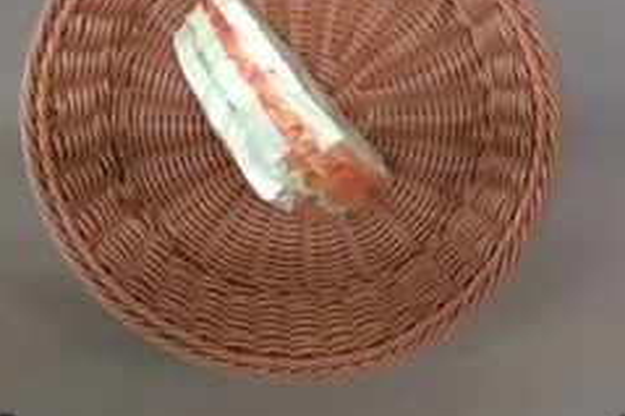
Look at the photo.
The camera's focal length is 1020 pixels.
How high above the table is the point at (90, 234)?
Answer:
Its height is 44 mm.
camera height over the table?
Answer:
The camera is at 597 mm.
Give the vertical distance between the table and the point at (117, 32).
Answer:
Its height is 20 mm.
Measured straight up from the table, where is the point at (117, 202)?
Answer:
Its height is 21 mm.
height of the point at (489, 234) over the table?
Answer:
Its height is 39 mm.
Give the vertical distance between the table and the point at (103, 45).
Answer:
Its height is 23 mm.
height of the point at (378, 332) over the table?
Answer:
It's 46 mm up.
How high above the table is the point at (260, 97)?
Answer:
Its height is 95 mm.
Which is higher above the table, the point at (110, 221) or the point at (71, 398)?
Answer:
It's the point at (110, 221).
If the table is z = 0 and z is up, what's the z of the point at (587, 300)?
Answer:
Its height is 0 mm.
